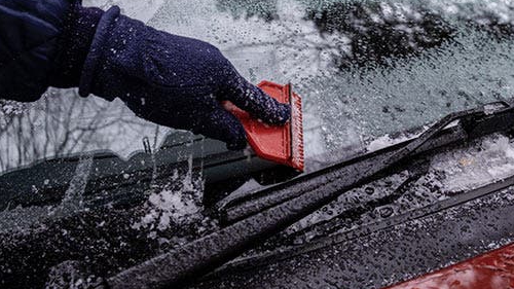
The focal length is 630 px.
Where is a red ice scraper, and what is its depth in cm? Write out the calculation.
Location: (277, 135)
Edge pixels: (261, 81), (288, 166)
Apparent size = sqrt((288 - 261)^2 + (166 - 81)^2) = 89 px
True size: about 8.3 cm
Depth = focal length * true size / apparent size = 630 * 8.3 / 89 = 58.8 cm
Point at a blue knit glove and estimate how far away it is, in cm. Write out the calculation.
Location: (170, 77)
Edge pixels: (71, 38), (283, 122)
Apparent size = sqrt((283 - 71)^2 + (122 - 38)^2) = 228 px
True size: about 20.6 cm
Depth = focal length * true size / apparent size = 630 * 20.6 / 228 = 56.9 cm
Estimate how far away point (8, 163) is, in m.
0.553
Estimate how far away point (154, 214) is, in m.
0.530
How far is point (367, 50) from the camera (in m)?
0.690
